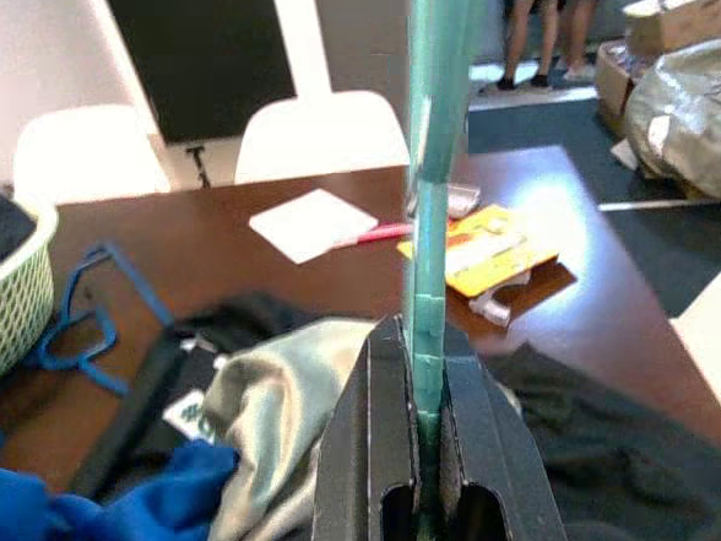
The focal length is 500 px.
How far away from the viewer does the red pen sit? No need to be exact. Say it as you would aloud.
fifty-three centimetres

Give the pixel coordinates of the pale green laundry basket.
9,301

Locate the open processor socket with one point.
not in view

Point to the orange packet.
481,253

